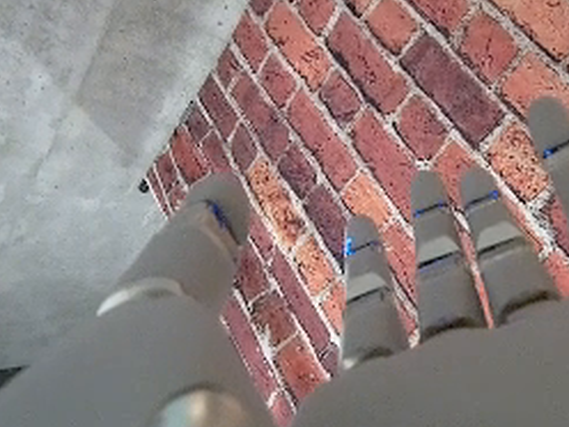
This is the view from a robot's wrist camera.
Input: Is it the case that the spot at pixel column 106, row 249 is closer to the camera than the spot at pixel column 331, row 180? Return JSON.
Output: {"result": false}
Input: closer to camera: the spot at pixel column 501, row 161 or the spot at pixel column 72, row 306? Return JSON.
Output: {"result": "spot at pixel column 501, row 161"}
Input: Does the spot at pixel column 476, row 30 fall at a range of less than 1.7 feet from the camera? Return JSON.
Output: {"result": false}
